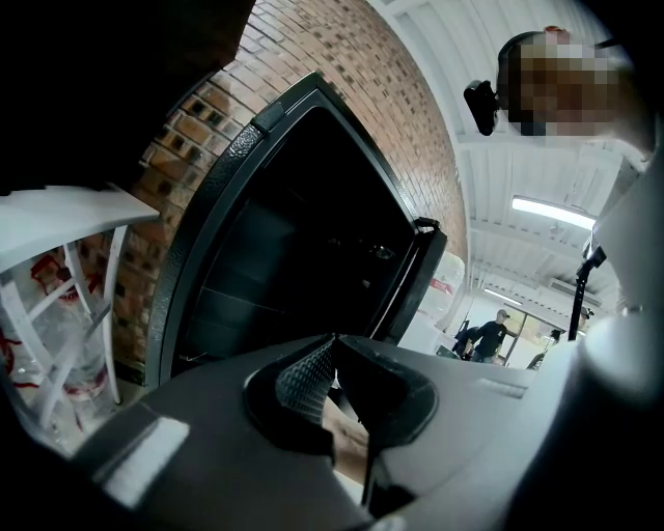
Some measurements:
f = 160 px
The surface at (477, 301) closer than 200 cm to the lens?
nope
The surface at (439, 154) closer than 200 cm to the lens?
yep
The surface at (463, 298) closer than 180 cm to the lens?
nope
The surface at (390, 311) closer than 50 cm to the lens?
yep
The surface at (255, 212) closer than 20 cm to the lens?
nope
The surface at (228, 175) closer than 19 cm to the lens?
yep
